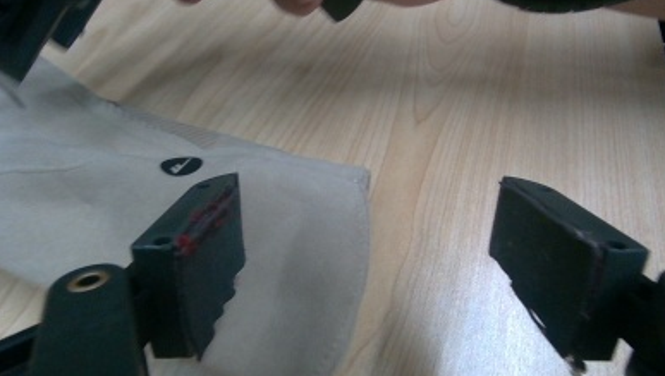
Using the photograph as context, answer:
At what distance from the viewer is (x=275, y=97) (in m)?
0.211

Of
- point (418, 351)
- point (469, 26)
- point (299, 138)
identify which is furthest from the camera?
point (469, 26)

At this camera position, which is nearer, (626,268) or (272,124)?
(626,268)

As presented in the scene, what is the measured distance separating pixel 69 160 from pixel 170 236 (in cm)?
12.7

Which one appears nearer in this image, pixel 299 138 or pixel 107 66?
pixel 299 138

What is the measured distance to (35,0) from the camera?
0.119m

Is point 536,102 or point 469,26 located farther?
point 469,26

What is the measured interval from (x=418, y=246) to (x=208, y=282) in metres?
0.097

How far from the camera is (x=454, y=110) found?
7.85 inches

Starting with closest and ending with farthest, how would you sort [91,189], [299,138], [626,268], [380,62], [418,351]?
[626,268] → [418,351] → [91,189] → [299,138] → [380,62]

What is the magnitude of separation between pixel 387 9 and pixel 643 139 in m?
0.173

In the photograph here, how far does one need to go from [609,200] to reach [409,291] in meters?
0.101

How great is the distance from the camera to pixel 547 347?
0.128m

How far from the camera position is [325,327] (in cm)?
13.1

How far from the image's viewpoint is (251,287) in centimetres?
13.5

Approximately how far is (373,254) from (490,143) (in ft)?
0.282

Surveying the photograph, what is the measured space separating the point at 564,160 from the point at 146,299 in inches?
7.27

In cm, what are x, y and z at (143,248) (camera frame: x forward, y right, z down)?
(6.5, -3.3, 1.1)

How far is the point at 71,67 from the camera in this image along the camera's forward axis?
232 mm

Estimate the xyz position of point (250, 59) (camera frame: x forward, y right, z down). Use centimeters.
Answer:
(23.3, -5.1, -8.0)

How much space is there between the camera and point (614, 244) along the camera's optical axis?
67mm

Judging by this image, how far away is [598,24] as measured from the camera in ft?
0.797

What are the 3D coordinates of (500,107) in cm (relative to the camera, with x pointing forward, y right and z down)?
(20.0, 9.1, -4.4)
